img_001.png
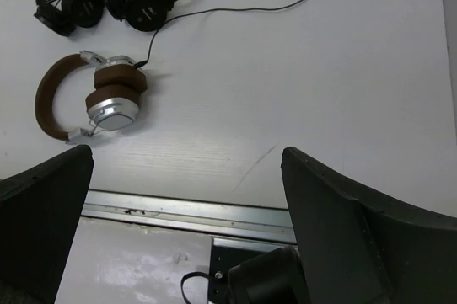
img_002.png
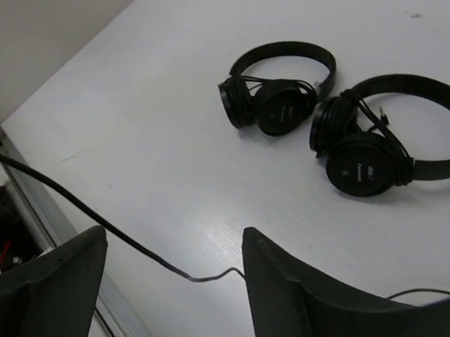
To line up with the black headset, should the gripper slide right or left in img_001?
left
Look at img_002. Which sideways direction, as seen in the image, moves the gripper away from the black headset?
left
